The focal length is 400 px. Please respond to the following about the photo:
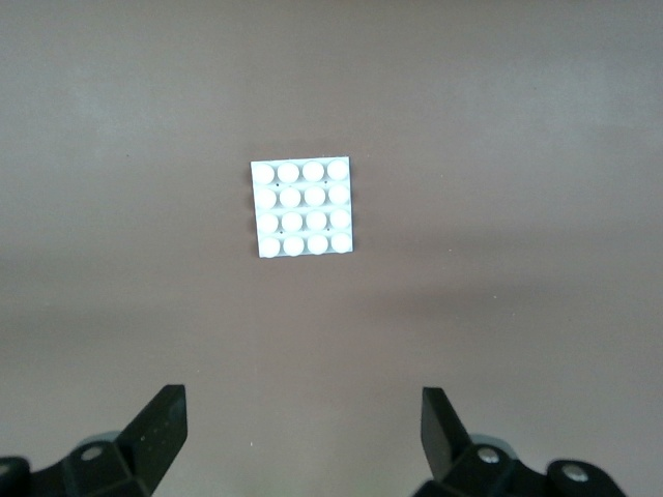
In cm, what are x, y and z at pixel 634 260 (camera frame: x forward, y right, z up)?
(57.9, 43.8, -1.5)

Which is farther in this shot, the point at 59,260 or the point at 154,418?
the point at 59,260

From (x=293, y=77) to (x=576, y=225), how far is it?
0.438 m

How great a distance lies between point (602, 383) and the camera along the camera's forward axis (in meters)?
0.619

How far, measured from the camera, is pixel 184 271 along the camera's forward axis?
54.3 cm

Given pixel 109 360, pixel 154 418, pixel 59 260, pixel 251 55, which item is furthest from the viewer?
pixel 109 360

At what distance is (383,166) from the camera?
1.744 feet

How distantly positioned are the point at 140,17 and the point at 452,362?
0.617 meters

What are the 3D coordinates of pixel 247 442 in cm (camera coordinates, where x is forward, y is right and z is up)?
(60.5, -13.2, -29.3)

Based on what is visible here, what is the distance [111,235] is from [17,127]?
16.7 centimetres

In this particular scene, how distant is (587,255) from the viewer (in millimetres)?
574

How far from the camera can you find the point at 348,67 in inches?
19.72

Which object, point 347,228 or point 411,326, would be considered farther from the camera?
point 411,326

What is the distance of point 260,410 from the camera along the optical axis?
0.594 metres

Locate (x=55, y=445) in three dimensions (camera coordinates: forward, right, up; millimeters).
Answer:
(585, -411, -288)

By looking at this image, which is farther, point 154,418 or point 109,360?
point 109,360

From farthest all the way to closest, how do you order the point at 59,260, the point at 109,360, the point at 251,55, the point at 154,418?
the point at 109,360
the point at 59,260
the point at 251,55
the point at 154,418

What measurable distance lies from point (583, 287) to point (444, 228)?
9.14 inches

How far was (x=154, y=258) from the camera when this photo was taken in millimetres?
536

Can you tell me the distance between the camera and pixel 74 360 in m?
0.558

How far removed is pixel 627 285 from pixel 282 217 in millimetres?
513

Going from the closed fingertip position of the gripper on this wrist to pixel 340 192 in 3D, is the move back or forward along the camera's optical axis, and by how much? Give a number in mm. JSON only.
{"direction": "forward", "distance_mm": 356}

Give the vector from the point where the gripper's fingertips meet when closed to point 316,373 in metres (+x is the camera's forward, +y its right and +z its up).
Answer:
(0.424, -0.015, -0.121)

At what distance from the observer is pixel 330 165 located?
1.691 ft

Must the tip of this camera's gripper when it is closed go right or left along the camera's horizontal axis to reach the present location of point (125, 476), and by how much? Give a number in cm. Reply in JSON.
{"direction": "left", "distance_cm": 3.9}

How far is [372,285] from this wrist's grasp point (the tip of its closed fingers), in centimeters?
40.6

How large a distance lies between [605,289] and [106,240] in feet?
2.323
